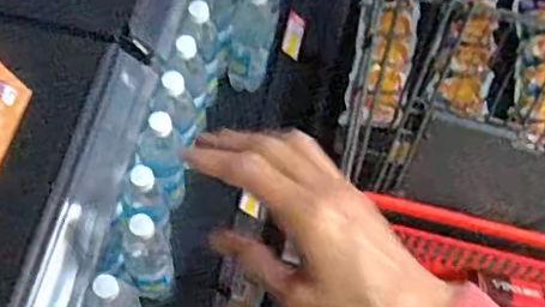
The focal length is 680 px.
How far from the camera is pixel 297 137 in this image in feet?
1.365

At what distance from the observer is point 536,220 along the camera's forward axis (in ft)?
3.032

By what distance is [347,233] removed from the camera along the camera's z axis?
1.203ft

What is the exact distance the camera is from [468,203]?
0.940 meters

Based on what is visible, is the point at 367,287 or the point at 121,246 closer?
the point at 367,287

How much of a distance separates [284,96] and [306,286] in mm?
867

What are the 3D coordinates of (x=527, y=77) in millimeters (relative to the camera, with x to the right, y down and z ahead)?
(417, -124, 1194)

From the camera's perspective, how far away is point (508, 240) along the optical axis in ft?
2.804

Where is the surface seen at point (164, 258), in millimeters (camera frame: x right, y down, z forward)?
(-147, 143, 914)

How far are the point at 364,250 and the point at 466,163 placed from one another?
588 mm

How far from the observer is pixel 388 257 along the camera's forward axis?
37.8 centimetres

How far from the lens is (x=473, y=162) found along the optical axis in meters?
0.916

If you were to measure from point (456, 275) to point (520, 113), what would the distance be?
0.424 meters

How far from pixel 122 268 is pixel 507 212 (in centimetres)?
50.8

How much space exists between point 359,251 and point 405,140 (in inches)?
23.06

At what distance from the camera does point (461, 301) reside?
38.4cm

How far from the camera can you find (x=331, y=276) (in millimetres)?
365

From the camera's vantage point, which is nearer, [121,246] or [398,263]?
[398,263]

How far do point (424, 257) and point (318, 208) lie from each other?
531 millimetres

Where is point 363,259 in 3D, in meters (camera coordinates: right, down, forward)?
(0.047, 0.056, 0.365)
